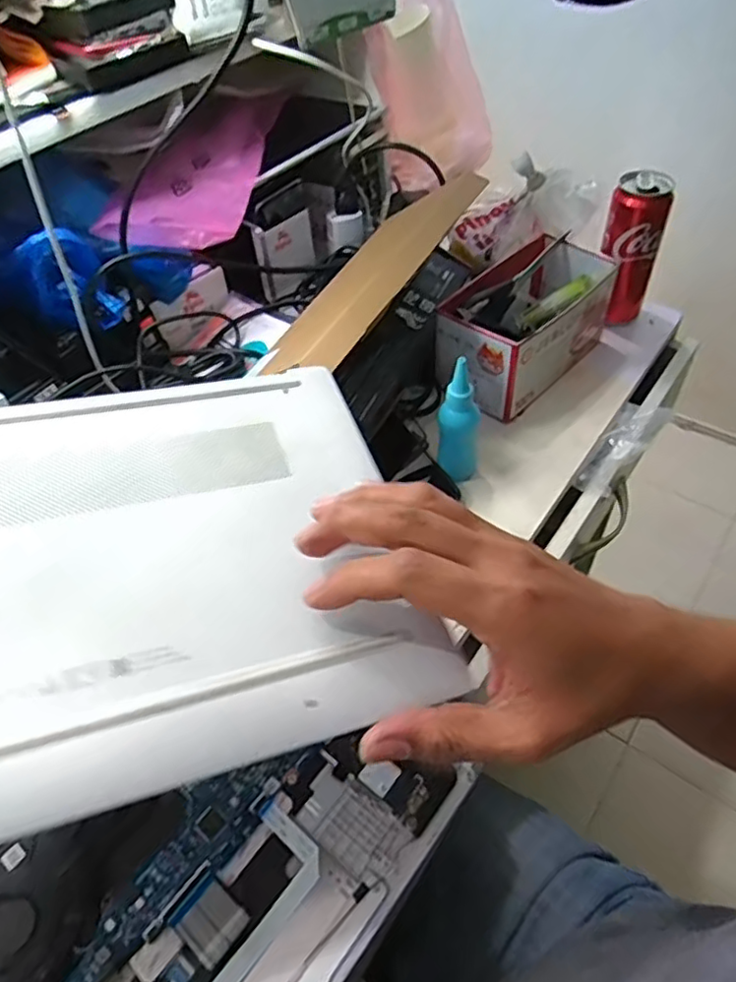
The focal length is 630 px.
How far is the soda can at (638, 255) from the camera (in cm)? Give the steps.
Edge pixels: (652, 170), (607, 325)
Physical size ≈ 16.9 cm
Size in the image = sqrt((652 - 607)^2 + (325 - 170)^2) = 161 px
Distance from the camera = focal length * physical size / size in the image = 630 * 16.9 / 161 = 66.1 cm
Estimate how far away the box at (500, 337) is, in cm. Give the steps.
Edge pixels: (445, 384), (591, 251)
Physical size ≈ 20.3 cm
Size in the image = sqrt((591 - 445)^2 + (384 - 251)^2) = 197 px
Distance from the camera = focal length * physical size / size in the image = 630 * 20.3 / 197 = 64.9 cm
